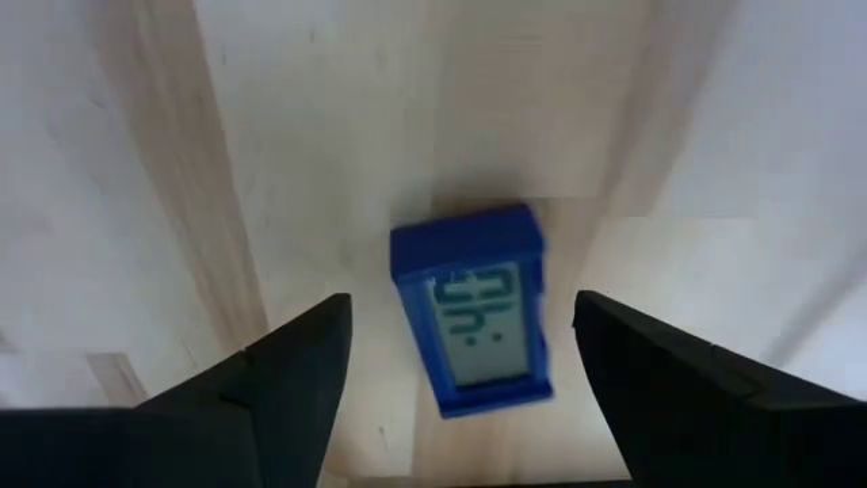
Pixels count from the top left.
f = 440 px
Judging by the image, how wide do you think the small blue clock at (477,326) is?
roughly 1.3 in
